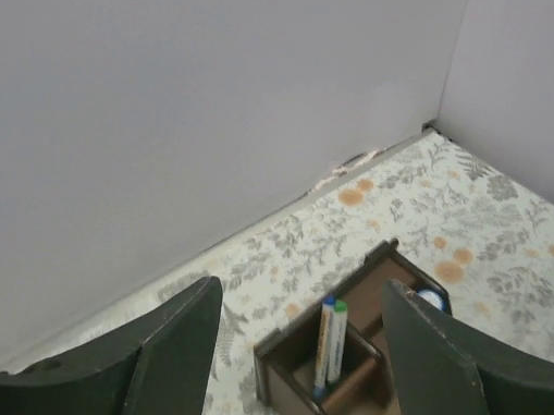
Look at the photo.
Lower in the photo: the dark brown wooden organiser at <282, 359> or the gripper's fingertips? The dark brown wooden organiser at <282, 359>.
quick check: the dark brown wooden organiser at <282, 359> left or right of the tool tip Left!
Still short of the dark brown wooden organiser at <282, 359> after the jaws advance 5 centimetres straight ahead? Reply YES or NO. YES.
